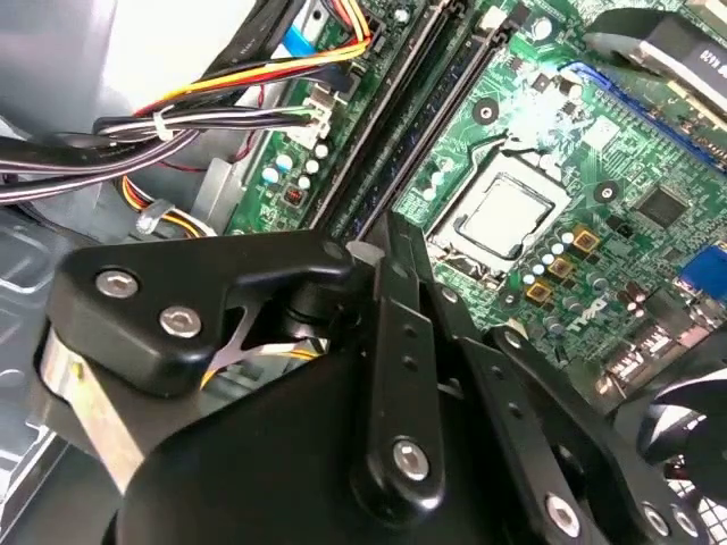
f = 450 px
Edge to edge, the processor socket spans 2 in.
